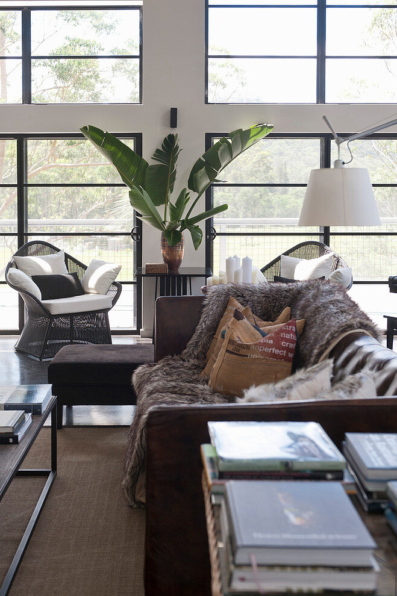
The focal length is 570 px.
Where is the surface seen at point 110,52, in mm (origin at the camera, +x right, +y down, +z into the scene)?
(-914, -2557, 5929)

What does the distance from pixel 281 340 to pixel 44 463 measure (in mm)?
1263

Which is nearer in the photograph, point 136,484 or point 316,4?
point 136,484

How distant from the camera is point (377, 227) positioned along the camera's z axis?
616 centimetres

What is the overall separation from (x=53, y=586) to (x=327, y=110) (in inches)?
209

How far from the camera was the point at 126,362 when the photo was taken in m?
3.01

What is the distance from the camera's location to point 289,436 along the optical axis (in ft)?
3.45

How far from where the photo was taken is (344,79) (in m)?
5.95

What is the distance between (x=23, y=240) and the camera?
6.01 m

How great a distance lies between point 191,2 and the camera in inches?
226

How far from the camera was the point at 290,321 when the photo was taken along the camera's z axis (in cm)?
240

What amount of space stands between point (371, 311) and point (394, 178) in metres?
1.43

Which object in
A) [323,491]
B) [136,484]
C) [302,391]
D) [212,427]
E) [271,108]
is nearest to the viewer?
[323,491]

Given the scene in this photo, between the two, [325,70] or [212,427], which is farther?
[325,70]

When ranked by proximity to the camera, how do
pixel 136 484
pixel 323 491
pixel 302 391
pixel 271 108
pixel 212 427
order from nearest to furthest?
pixel 323 491 → pixel 212 427 → pixel 302 391 → pixel 136 484 → pixel 271 108

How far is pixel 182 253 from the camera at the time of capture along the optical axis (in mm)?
5512

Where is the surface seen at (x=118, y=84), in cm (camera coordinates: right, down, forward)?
(-83, -222, 593)

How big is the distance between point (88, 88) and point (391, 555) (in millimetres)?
5870

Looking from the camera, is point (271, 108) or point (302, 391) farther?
point (271, 108)

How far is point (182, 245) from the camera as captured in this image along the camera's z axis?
5.49 meters

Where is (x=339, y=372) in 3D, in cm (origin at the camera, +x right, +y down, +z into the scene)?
(46, 24, 185)

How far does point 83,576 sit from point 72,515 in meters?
0.40

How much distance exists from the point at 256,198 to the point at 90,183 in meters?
1.77
